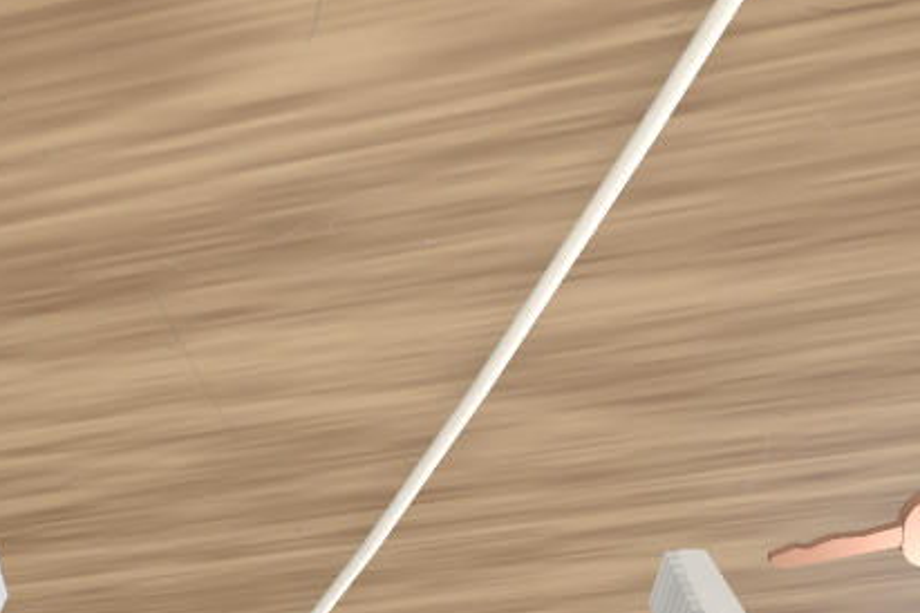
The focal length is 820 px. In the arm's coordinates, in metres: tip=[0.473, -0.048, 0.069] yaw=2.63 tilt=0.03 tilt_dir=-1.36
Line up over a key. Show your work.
Key: pixel (858, 540)
Spot straight below the gripper: (338, 374)
Gap right in the picture ≈ 0.126 m
Gap up in the picture ≈ -0.041 m
Picture right, in the arm's axes = (cos(yaw), sin(yaw)) = (cos(2.63), sin(2.63)) = (-0.872, 0.490)
Picture up, in the arm's axes = (-sin(yaw), cos(yaw)) = (-0.490, -0.872)
Move = gap right × picture right + gap up × picture up = 0.126 × (-0.872, 0.490) + (-0.041) × (-0.490, -0.872) = (-0.090, 0.097) m
New position = tip + move = (0.473, -0.048) + (-0.090, 0.097) = (0.383, 0.049) m
Distance to move = √((-0.090)² + 0.097²) = 0.132 m
Lined up before moving (within 0.02 m)? 0.132 ≥ 0.02, so no
